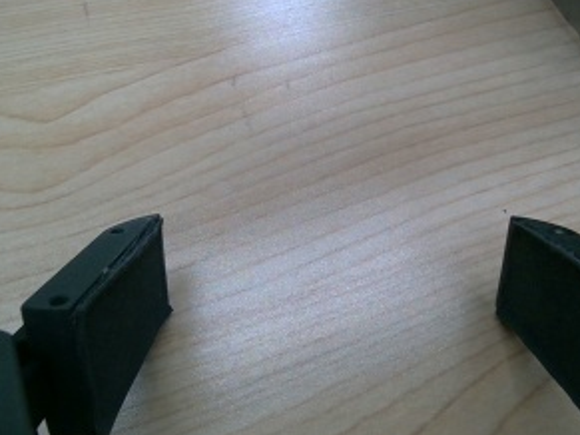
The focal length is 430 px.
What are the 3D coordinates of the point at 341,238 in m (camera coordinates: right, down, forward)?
(0.013, 0.005, 0.110)

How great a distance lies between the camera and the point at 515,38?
0.144m

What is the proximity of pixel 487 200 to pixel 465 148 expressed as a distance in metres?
0.017

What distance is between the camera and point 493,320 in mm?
100

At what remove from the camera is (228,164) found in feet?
0.398

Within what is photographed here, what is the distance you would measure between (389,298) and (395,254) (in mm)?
12

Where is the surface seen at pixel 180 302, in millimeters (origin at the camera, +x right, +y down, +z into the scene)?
(-26, 20, 103)

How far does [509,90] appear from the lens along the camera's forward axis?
133 millimetres

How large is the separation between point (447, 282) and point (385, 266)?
15 mm

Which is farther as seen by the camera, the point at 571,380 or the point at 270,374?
the point at 270,374

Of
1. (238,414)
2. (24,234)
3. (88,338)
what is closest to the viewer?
(88,338)

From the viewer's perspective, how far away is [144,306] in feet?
0.265

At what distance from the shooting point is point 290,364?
0.095m

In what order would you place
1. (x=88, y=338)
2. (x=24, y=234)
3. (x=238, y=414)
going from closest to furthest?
(x=88, y=338), (x=238, y=414), (x=24, y=234)

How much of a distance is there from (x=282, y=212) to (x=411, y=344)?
45 millimetres

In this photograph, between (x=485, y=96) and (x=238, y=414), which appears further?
(x=485, y=96)

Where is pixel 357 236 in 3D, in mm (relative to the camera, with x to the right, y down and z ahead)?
(17, 5, 110)

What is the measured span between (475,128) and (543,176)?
0.023 m

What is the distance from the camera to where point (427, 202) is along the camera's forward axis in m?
0.115

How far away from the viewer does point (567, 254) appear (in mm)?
69

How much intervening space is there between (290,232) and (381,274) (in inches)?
0.99

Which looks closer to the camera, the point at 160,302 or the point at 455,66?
the point at 160,302

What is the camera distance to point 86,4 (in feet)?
0.508
